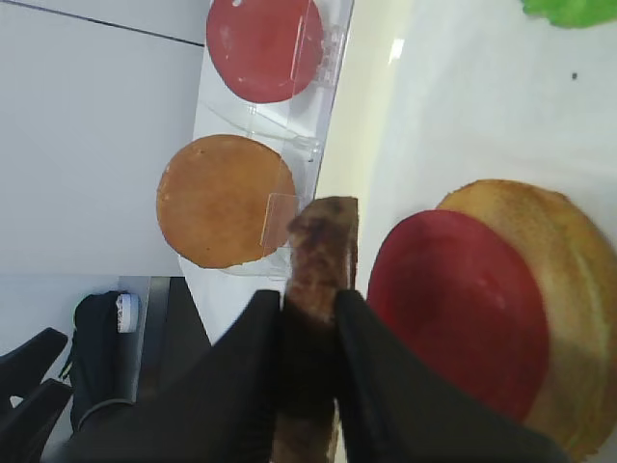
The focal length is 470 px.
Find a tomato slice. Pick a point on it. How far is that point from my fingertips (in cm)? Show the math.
Where the fingertips would meet: at (309, 313), depth ≈ 12.2 cm
Tomato slice: at (455, 291), depth ≈ 16.3 cm
Ahead = object depth − fingertip depth = 16.3 − 12.2 = 4.1 cm
Right of the fingertips ≈ 5.0 cm
Down from the fingertips ≈ 0.1 cm
Total distance = √(ahead² + right² + down²) = √(4.1² + 5.0² + 0.1²) = 6.5 cm
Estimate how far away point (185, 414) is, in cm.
6.5
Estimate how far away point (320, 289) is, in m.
0.112
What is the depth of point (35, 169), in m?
0.713
